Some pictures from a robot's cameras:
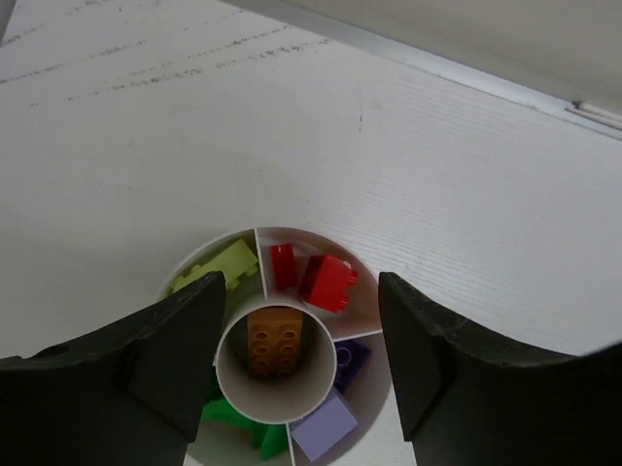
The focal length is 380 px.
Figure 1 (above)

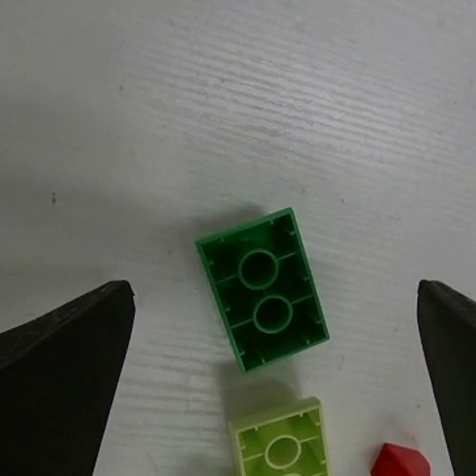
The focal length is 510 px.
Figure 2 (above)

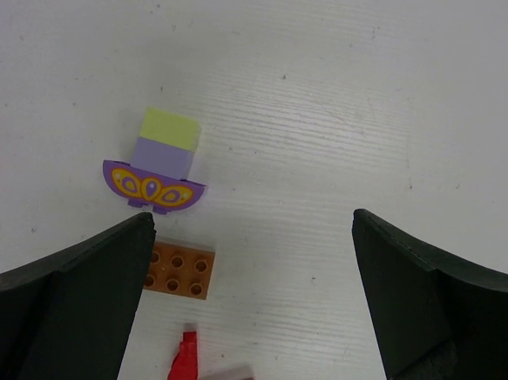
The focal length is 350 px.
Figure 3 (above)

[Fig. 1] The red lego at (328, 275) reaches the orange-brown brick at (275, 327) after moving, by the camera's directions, 3.1 centimetres to the left, 2.9 centimetres down and 0.8 centimetres back.
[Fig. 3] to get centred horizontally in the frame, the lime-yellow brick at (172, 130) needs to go right.
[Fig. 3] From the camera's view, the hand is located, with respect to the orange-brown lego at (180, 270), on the right.
